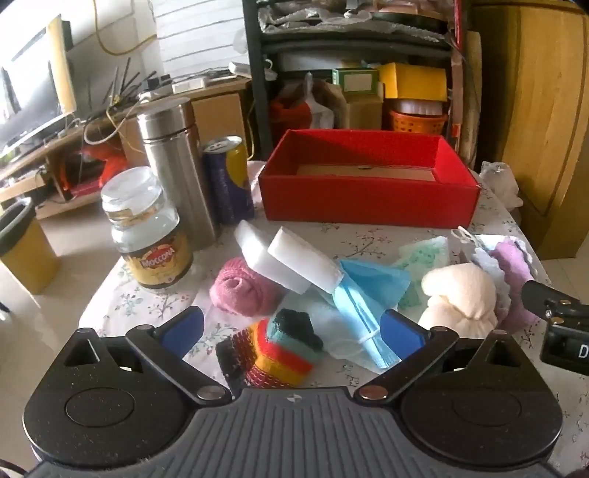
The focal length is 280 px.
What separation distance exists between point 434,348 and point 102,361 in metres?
0.107

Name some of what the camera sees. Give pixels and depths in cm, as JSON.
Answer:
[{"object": "striped knit", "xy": [272, 353], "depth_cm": 18.5}]

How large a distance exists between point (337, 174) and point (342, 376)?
328 mm

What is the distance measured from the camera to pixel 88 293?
0.634 metres

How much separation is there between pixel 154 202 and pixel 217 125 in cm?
53.4

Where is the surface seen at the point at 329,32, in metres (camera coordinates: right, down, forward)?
(0.085, -0.511, 0.500)

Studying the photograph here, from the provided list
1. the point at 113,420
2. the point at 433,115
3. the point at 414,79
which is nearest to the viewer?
the point at 113,420

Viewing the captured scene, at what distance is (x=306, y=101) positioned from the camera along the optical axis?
662 mm

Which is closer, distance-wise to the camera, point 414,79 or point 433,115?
point 414,79

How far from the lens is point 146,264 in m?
0.242

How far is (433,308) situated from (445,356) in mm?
120

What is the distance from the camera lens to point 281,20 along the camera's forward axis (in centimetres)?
47.6

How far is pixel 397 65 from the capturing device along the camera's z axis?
0.588m

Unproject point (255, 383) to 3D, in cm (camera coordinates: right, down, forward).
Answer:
(-2.7, 9.5, 17.6)

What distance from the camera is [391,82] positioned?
2.087ft

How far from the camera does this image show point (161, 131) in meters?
0.224

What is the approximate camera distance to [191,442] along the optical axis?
0.042 m

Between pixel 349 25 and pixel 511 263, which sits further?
pixel 349 25
